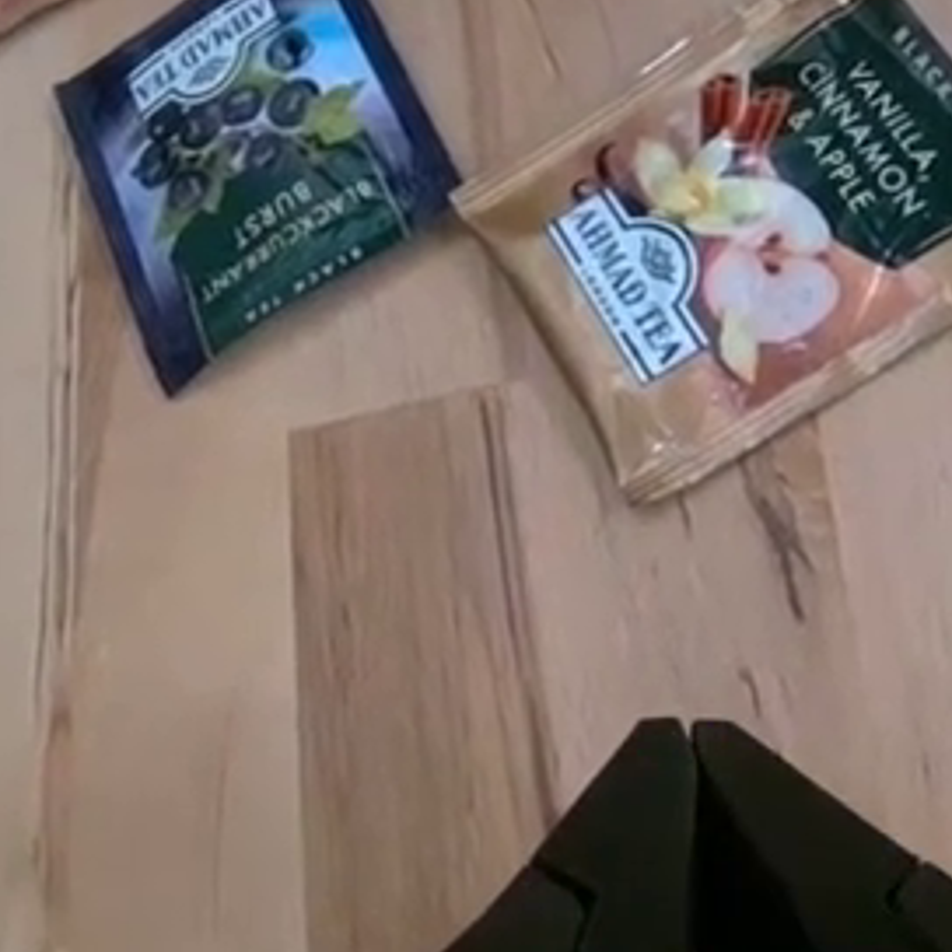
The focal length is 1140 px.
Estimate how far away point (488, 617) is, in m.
0.176
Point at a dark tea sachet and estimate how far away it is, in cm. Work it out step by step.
Position in the image: (260, 148)
Edge pixels: (110, 240), (393, 53)
Size in the image = √((393 − 110)² + (240 − 53)²) = 339 px
Actual size ≈ 6.4 cm
Depth = focal length × actual size ÷ size in the image = 1140 × 6.4 ÷ 339 = 21.5 cm
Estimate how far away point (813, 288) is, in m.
0.169
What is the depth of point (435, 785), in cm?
17.3
